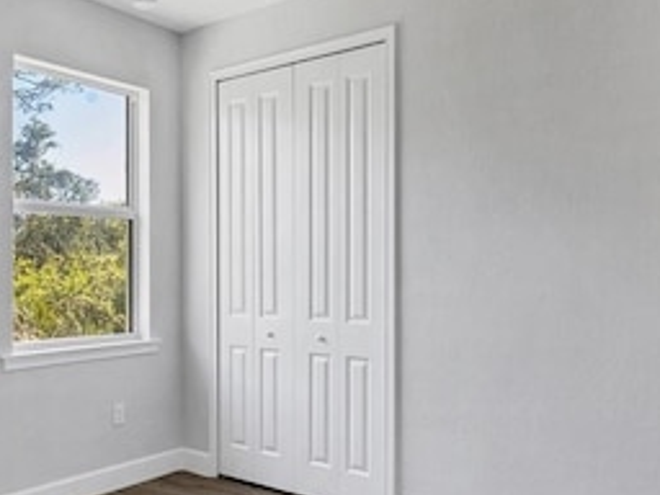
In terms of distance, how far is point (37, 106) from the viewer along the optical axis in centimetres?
352

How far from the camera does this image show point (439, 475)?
3.18 meters

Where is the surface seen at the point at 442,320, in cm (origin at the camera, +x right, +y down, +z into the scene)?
(49, 33, 320)

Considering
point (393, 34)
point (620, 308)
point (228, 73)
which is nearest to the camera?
point (620, 308)

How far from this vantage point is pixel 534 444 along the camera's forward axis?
116 inches

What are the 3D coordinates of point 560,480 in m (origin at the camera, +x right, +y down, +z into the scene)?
(0.91, 0.94, 2.87)

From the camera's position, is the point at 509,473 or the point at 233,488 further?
the point at 233,488

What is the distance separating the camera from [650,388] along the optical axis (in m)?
2.69

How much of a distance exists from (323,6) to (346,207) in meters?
1.03

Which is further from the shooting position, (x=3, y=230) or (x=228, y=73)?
(x=228, y=73)

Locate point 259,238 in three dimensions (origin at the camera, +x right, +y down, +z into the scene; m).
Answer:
(-0.40, -0.05, 3.85)

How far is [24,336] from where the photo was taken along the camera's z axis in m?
3.41

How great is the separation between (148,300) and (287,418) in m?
1.06

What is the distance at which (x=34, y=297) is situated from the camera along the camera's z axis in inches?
136

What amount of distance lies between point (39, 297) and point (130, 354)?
60cm

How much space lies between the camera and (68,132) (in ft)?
12.1

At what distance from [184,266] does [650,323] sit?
2548mm

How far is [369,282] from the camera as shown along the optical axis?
11.2ft

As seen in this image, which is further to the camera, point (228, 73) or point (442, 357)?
point (228, 73)

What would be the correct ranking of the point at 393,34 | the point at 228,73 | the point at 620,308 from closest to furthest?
the point at 620,308 → the point at 393,34 → the point at 228,73

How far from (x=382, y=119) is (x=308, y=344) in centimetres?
118

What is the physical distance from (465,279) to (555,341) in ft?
1.51

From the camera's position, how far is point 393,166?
3331mm
